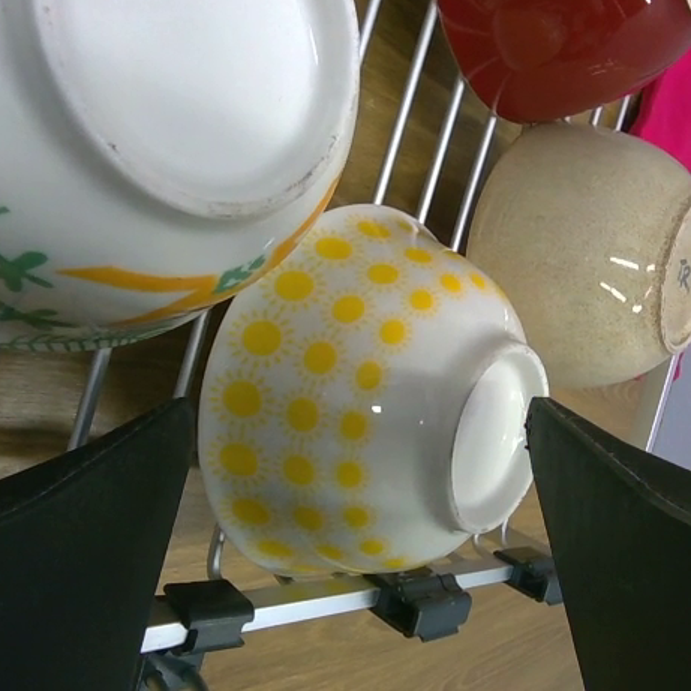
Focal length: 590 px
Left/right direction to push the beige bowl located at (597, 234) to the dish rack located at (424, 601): left.
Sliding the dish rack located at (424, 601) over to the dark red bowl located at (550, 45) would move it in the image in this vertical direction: up.
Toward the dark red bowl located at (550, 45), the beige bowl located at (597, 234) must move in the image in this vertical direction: up.
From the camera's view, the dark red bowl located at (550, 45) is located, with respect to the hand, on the right.
